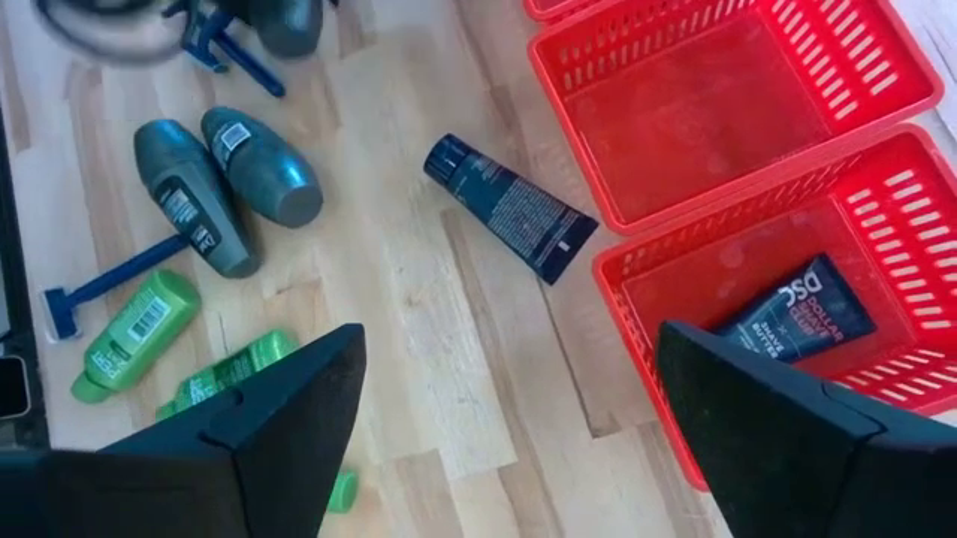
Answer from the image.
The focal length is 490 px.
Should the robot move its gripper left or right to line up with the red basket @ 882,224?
Right
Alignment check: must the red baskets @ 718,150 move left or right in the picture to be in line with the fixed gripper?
Left
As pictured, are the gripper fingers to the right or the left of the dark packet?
Left
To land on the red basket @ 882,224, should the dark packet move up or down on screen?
Up
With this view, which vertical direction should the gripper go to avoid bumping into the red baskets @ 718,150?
Down
